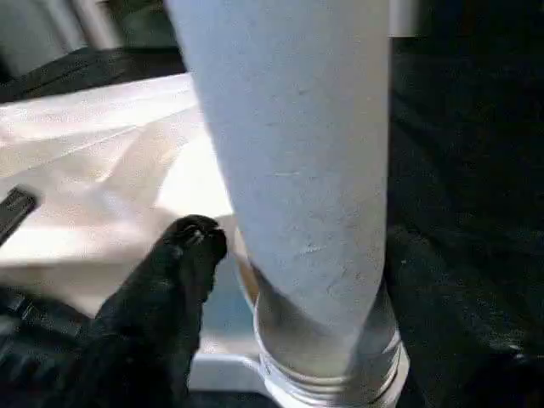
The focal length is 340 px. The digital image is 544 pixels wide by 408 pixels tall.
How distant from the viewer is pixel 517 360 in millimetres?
55

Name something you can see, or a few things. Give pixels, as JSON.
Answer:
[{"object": "leg", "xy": [297, 170]}]
